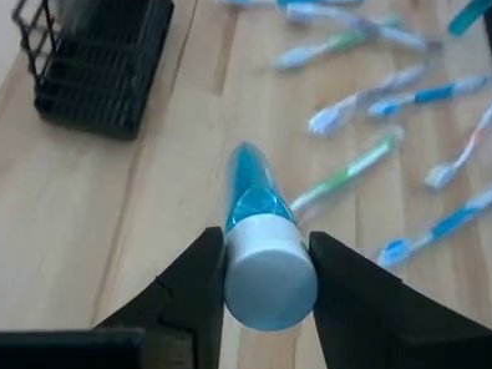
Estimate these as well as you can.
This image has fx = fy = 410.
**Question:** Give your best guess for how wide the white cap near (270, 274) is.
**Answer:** 0.7 inches

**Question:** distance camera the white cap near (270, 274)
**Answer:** 3.4 inches

